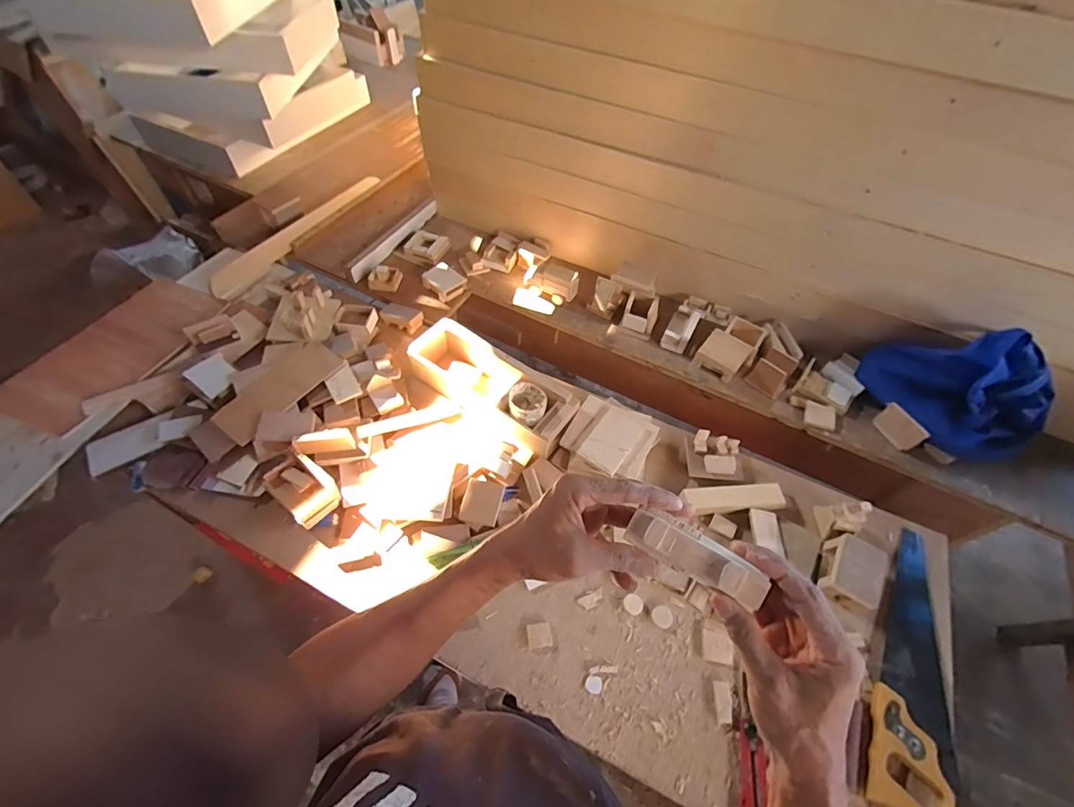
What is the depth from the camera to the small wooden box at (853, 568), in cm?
69.5
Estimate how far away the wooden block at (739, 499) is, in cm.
77.5
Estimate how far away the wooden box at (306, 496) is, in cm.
74.3
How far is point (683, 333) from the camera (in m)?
0.95
